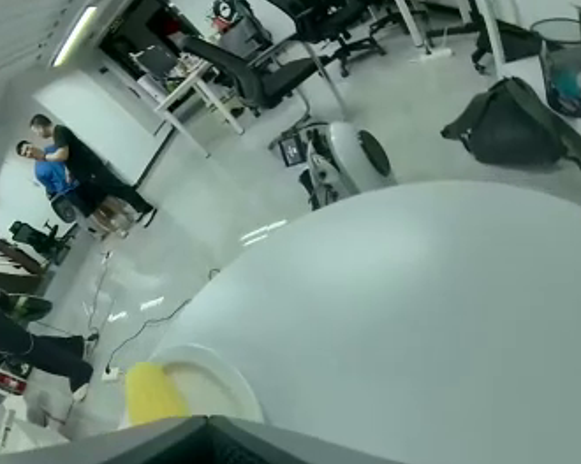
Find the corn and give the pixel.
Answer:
(154, 391)

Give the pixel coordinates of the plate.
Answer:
[224, 378]

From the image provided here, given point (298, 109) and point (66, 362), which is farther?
point (298, 109)

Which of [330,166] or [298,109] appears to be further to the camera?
[298,109]

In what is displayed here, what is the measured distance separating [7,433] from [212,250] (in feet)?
5.48

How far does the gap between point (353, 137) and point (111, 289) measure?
7.315 ft

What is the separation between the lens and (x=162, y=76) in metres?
2.30

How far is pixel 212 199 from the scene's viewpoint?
199.7 cm

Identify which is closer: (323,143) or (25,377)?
(323,143)

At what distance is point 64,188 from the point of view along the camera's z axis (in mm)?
2141

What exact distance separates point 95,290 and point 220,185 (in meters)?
1.72

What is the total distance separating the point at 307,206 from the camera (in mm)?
1384

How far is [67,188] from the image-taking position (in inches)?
84.82

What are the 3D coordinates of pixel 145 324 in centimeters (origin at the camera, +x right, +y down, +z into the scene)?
(-88.1, 55.8, 138.0)

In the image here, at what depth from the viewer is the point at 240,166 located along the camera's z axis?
2119 millimetres

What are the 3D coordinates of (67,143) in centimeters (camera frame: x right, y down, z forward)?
(-193.1, -93.7, 185.9)

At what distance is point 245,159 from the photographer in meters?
2.15

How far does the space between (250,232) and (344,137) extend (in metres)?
0.75

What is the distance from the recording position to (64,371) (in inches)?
42.59
